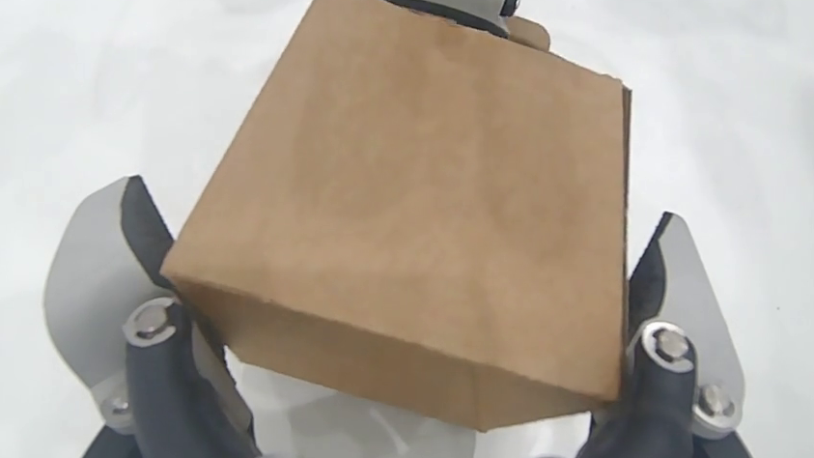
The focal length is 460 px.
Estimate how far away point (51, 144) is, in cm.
16.8
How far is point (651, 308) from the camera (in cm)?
9.2
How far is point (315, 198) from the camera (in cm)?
8.7
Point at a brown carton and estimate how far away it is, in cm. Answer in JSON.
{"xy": [409, 223], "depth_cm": 8.7}
